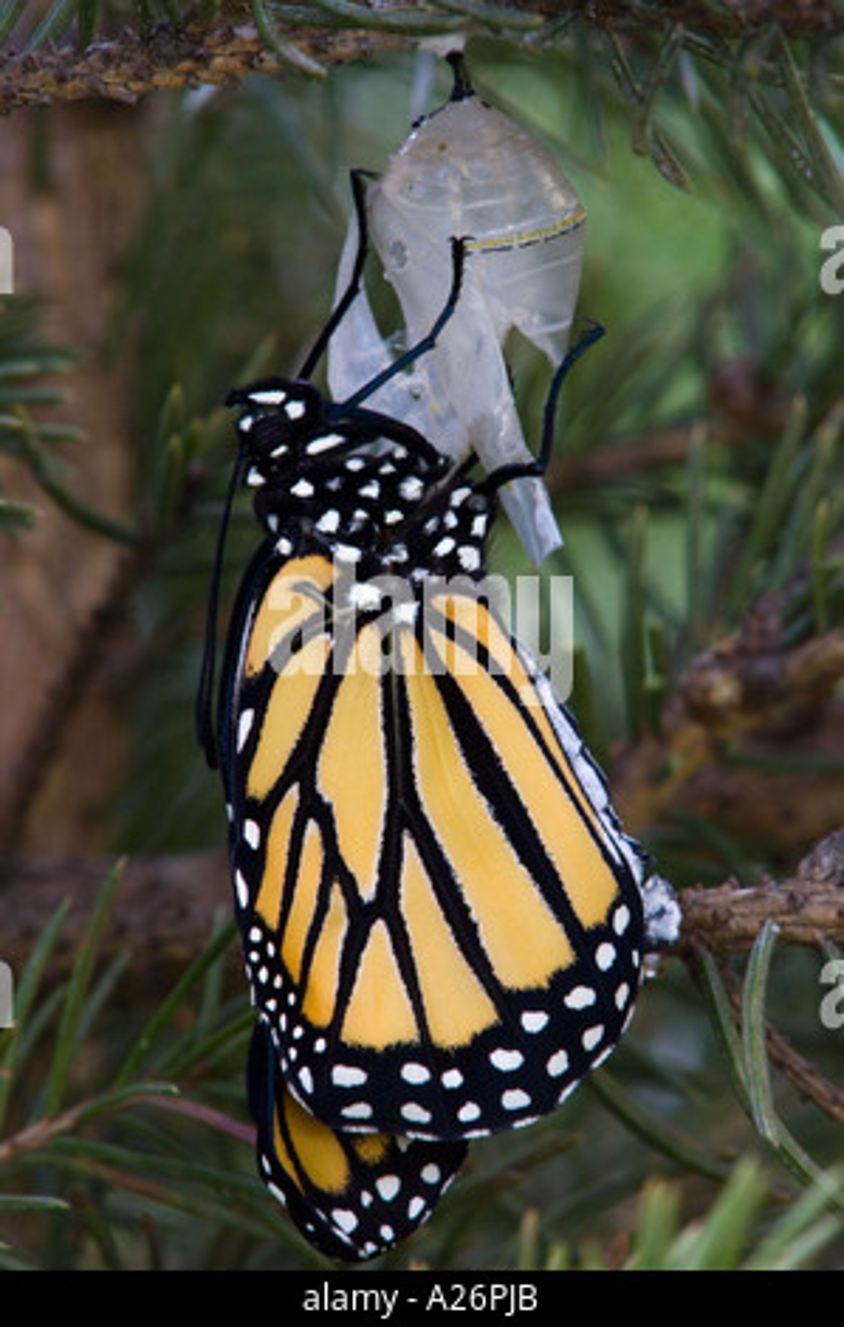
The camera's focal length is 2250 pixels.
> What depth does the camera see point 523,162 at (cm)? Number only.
12.3
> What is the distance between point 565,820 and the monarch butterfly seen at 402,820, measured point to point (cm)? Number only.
1.0
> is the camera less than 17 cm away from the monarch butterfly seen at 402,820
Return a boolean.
True
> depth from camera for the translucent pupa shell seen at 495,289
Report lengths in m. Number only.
0.129
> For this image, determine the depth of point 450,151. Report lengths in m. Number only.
0.123
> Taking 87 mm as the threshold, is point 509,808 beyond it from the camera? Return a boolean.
True
